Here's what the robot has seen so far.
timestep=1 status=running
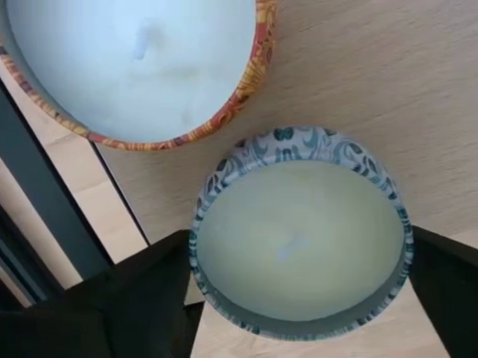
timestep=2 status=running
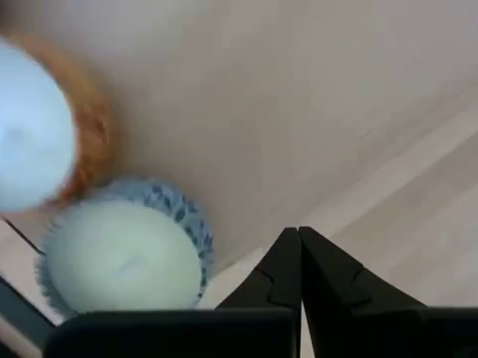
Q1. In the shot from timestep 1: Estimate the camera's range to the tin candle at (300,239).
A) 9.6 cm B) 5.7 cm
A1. A) 9.6 cm

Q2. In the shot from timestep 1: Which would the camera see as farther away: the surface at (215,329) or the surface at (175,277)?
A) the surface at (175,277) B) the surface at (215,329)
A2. B) the surface at (215,329)

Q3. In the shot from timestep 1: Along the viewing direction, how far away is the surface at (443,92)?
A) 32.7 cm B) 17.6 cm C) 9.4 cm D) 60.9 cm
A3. C) 9.4 cm

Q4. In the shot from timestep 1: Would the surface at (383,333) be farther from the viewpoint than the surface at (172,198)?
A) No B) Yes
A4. B) Yes

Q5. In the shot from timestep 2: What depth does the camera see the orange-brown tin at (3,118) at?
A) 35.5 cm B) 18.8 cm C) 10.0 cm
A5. C) 10.0 cm

